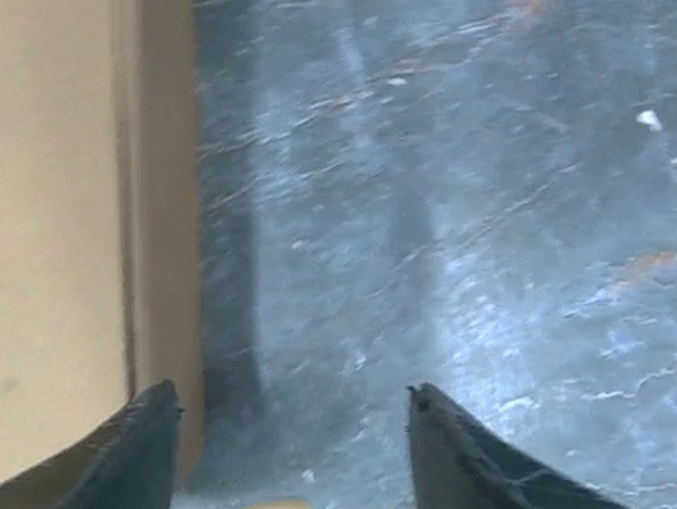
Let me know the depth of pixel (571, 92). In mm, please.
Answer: 251
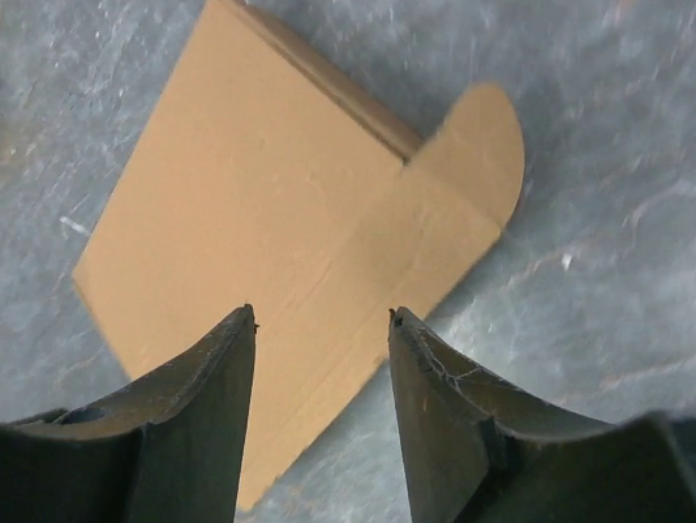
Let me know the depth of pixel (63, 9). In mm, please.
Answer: 498
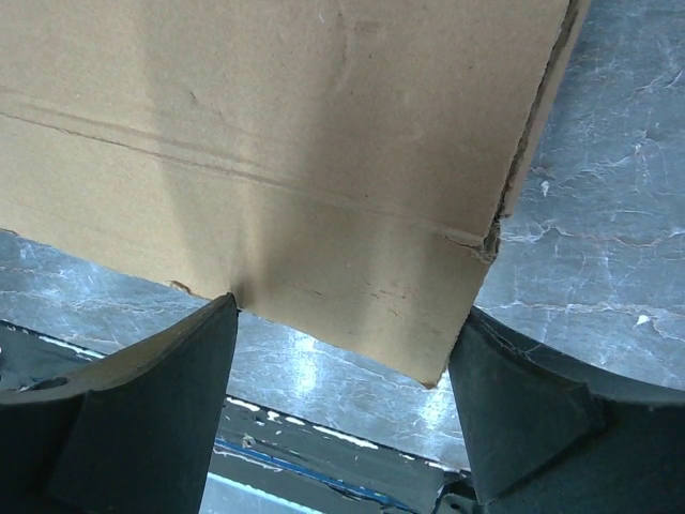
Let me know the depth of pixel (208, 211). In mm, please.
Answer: 138
